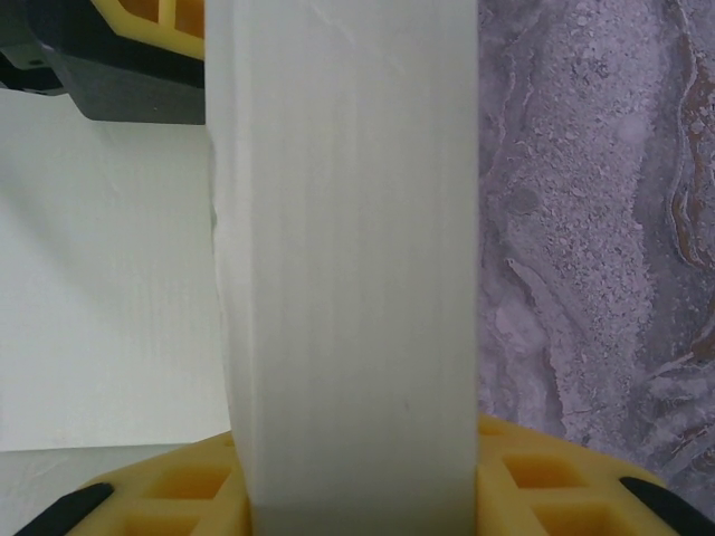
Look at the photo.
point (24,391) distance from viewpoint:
0.16 meters.
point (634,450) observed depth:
0.18 meters.
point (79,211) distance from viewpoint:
0.16 meters.
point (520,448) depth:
0.07 meters.
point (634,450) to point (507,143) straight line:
0.14 meters.
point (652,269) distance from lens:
0.18 meters.
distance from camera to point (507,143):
0.17 meters.
